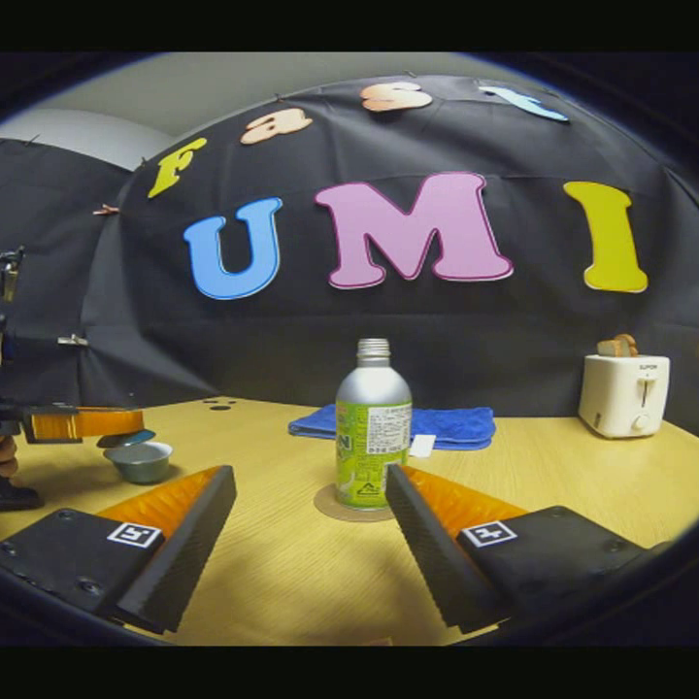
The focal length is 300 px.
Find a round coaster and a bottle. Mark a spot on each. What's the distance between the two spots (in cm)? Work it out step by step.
Round coaster: at (341, 513), depth ~ 24.5 cm
Bottle: at (375, 396), depth ~ 22.4 cm
Offset in the image plane ~ 13.0 cm
Depth offset = 24.5 - 22.4 = 2.1 cm
Total distance = sqrt(offset in the image plane**2 + depth offset**2) = sqrt(13.0**2 + 2.1**2) = 13.2 cm
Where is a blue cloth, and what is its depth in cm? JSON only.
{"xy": [461, 428], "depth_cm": 43.1}
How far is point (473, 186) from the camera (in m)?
0.408
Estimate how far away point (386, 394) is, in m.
0.224
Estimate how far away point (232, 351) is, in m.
0.749
